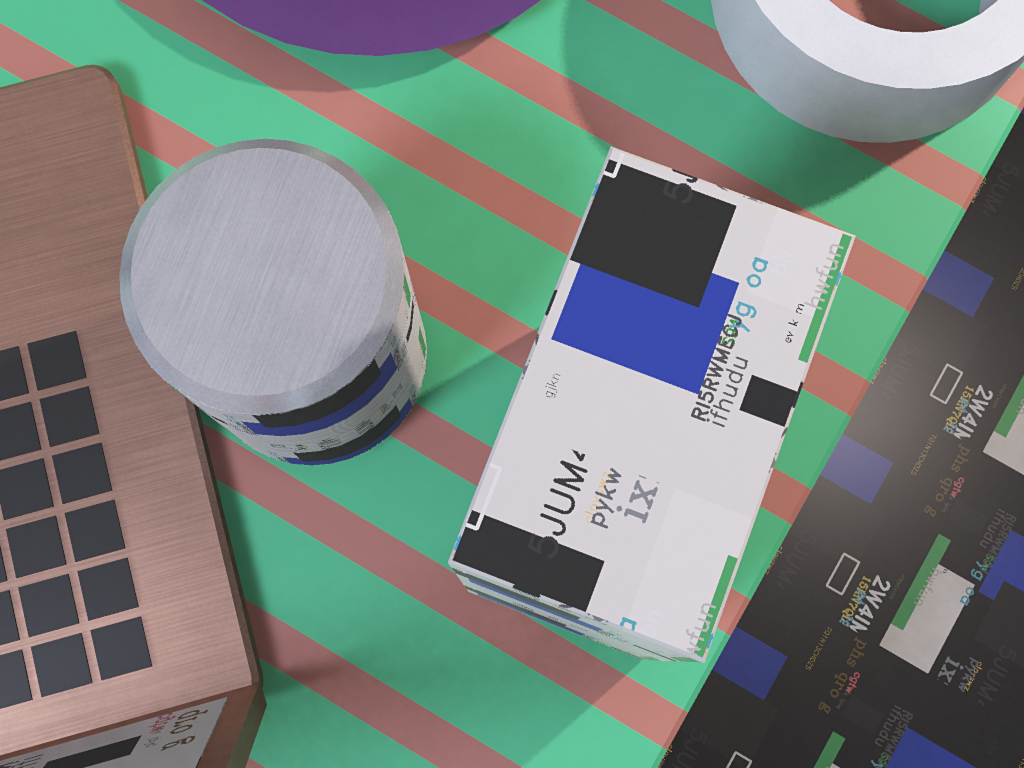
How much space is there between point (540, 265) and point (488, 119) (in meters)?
0.055

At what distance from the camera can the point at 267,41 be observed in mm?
501

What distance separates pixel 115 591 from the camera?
0.453 m

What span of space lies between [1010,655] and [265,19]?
2.807ft

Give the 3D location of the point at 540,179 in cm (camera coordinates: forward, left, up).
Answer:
(49.1, -1.0, 7.0)

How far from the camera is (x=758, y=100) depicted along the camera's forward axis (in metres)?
0.496

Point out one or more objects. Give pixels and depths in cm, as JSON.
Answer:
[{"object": "can", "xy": [277, 300], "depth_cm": 37.0}]

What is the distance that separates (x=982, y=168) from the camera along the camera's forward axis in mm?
492

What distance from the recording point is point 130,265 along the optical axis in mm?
372

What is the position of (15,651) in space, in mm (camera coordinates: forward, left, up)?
(449, 155, -83)

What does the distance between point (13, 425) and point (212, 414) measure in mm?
105

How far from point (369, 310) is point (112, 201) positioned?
15.0cm

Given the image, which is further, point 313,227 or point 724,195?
point 313,227

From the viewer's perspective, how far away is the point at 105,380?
1.530 ft

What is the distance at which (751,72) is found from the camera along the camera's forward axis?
0.489 m

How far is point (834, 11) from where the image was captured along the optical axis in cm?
45.1

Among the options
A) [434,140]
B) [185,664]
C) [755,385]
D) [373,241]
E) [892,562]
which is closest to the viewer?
[755,385]

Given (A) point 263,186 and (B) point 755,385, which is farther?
(A) point 263,186
